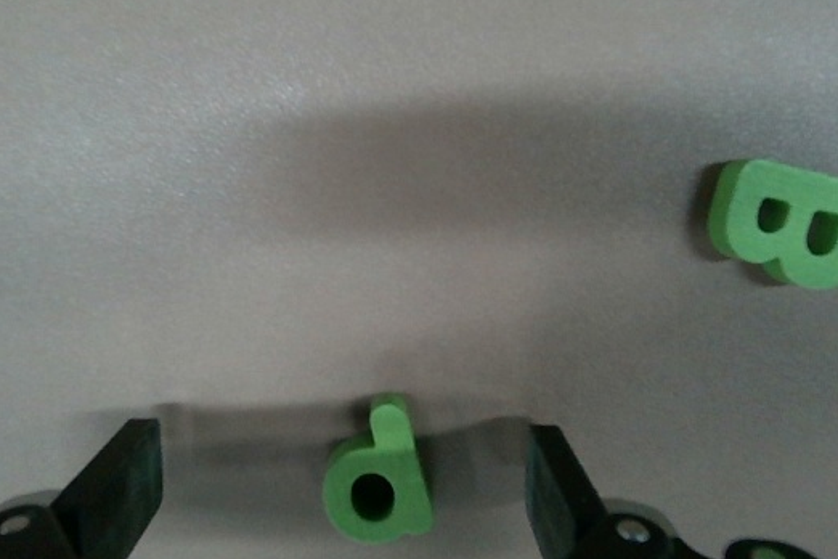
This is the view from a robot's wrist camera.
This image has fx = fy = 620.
What's the depth to the small green letter at <793, 220>?

13.4 cm

The small green letter at <793, 220>: lateral and vertical shift needed to align the TCP?

right: 10.0 cm, then up: 6.4 cm

